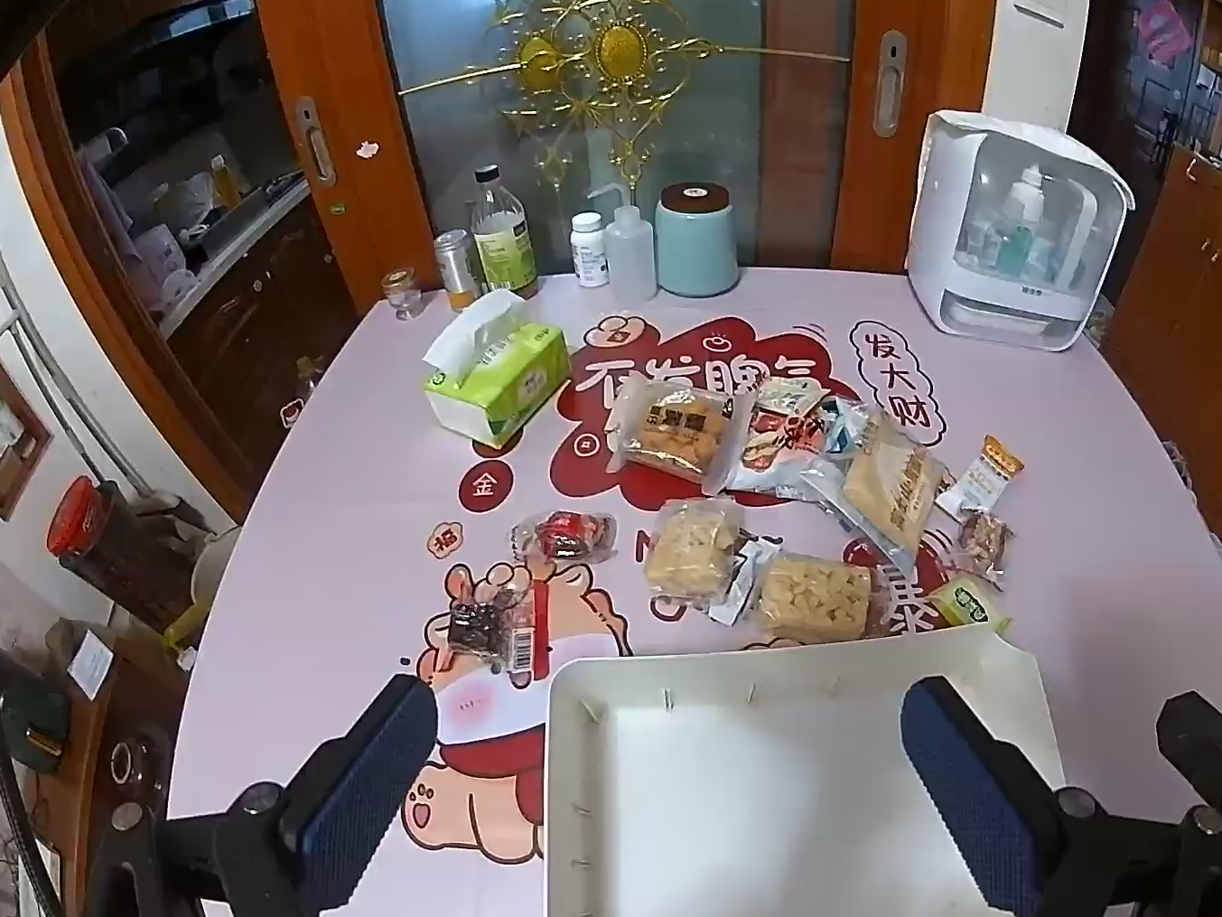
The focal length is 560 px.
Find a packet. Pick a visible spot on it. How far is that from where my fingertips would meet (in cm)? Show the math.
Where the fingertips would meet: pixel (661, 668), depth ≈ 13.1 cm
Packet: pixel (694, 545), depth ≈ 43.2 cm
Ahead = object depth - fingertip depth = 43.2 - 13.1 = 30.1 cm
Right of the fingertips ≈ 2.5 cm
Down from the fingertips ≈ -1.8 cm
Distance = √(ahead² + right² + down²) = √(30.1² + 2.5² + (-1.8)²) = 30.3 cm
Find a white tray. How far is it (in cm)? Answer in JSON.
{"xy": [759, 884], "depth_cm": 31.0}
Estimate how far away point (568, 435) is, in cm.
55.3
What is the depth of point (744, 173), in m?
0.673
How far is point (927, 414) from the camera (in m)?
0.555
